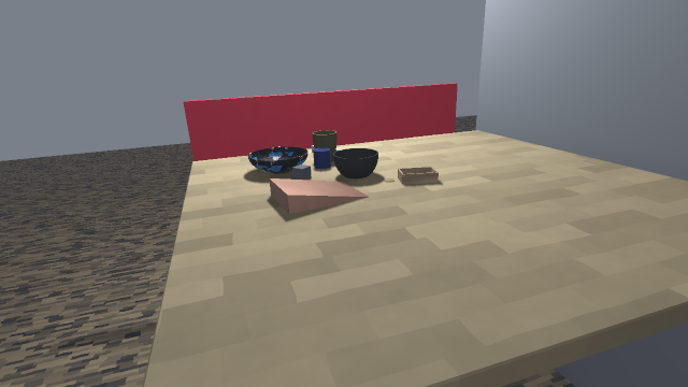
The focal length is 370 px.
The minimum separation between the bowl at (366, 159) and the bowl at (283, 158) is 8cm.
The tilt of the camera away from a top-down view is 70 deg.
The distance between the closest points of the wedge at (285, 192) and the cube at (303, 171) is 5cm.
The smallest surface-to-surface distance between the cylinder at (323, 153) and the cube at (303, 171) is 7cm.
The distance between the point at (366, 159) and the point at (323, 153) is 15cm.
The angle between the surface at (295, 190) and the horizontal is 13 deg.
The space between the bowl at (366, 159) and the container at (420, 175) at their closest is 5cm.
